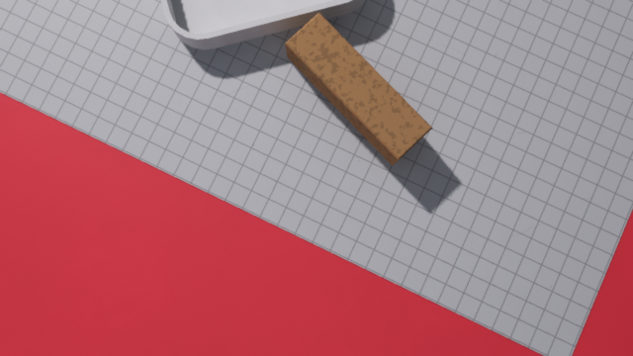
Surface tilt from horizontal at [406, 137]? 0°
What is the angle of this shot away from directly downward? 6°
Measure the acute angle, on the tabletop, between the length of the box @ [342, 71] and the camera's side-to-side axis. 47°
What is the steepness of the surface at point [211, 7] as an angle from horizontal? 0°
